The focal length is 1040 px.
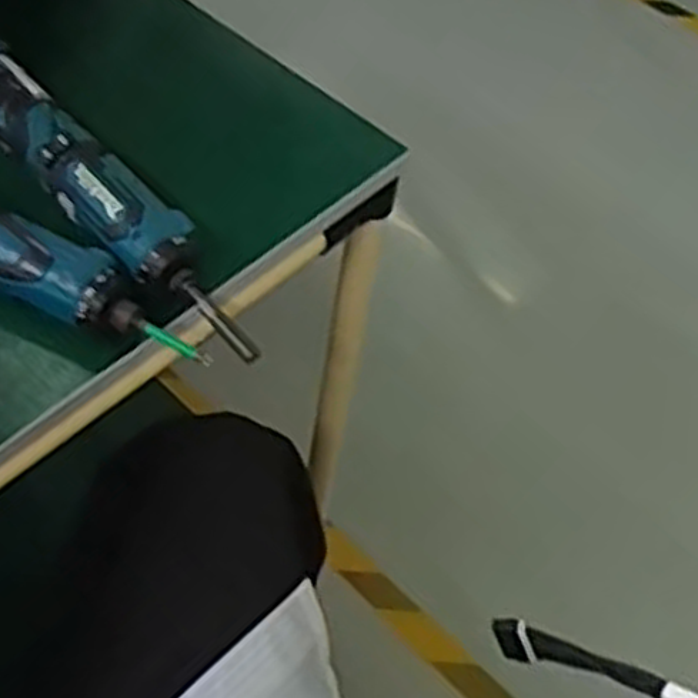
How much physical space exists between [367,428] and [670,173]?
0.972m

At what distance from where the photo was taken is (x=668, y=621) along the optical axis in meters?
2.543

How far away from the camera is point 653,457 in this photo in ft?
8.214

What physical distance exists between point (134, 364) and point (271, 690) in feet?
0.642

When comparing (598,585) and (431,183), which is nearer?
(431,183)

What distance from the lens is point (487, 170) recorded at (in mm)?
2226

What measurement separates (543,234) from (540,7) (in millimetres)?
497

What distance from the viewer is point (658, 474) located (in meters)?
2.505

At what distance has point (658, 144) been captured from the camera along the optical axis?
2.171 m

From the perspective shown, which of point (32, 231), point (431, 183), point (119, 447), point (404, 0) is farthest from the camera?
point (431, 183)

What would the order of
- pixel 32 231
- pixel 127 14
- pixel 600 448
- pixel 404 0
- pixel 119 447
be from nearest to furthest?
pixel 32 231
pixel 119 447
pixel 127 14
pixel 404 0
pixel 600 448

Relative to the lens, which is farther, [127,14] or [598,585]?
[598,585]

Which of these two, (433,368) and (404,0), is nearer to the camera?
(404,0)

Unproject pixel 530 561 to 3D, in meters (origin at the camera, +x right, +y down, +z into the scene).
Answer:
(0.430, 0.514, 2.690)

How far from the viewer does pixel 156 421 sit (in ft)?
2.286

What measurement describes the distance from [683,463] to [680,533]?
0.161 meters

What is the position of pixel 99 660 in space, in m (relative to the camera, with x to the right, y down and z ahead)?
(-0.172, 0.212, 0.713)

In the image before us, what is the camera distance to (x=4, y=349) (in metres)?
0.565

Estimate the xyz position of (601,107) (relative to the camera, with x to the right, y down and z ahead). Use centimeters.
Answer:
(49.2, -48.1, 213.5)

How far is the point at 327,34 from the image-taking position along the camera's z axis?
200.4 centimetres

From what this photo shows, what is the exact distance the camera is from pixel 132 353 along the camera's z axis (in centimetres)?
57.9

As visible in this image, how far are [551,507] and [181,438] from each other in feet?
6.730

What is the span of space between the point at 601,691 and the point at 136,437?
138.0 cm
